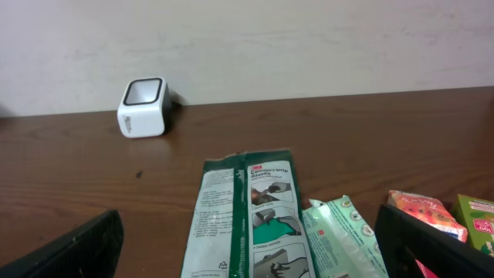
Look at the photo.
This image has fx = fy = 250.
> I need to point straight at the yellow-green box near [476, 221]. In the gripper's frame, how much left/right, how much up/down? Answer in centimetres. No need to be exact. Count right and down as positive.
(22, 10)
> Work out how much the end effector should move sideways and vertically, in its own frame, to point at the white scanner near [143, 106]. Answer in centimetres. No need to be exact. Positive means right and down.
(-20, 7)
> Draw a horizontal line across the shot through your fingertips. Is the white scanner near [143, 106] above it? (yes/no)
Yes.
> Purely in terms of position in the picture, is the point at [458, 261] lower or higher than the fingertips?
Lower.
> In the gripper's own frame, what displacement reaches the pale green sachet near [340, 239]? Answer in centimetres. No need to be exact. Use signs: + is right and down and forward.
(9, 12, 11)
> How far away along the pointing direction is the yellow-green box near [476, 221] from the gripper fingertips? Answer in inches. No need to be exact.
4
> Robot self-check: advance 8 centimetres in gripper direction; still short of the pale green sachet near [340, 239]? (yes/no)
Yes.
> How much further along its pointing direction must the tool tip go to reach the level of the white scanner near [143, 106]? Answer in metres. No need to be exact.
0.39
